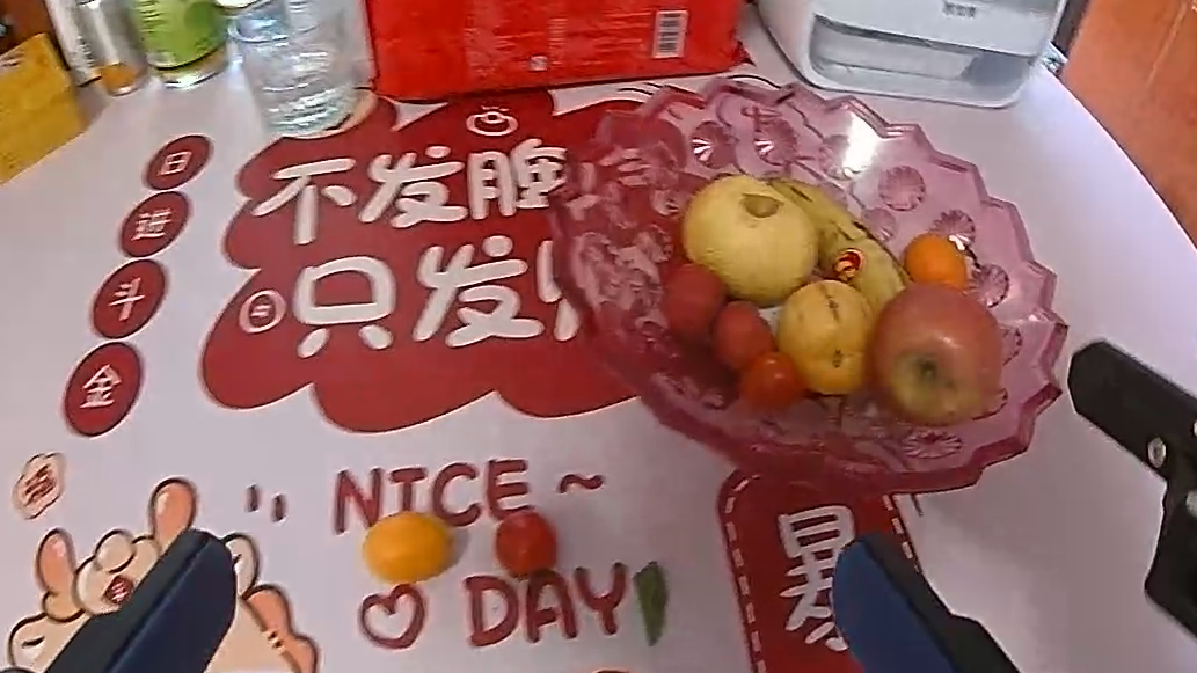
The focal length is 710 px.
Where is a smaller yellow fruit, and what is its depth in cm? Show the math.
Location: (403, 548)
Endpoints: (362, 552), (452, 542)
Span in pixels = √((452 − 362)² + (552 − 542)²) = 91 px
Actual span ≈ 3.7 cm
Depth = focal length × actual span ÷ span in pixels = 710 × 3.7 ÷ 91 = 28.9 cm
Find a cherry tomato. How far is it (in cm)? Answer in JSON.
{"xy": [526, 538], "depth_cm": 28.3}
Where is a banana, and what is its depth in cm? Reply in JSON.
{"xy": [809, 198], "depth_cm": 37.1}
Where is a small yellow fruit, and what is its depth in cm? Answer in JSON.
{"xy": [822, 329], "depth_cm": 31.0}
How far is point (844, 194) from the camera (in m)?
0.399
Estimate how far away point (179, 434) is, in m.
0.335
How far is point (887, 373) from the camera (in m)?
0.282
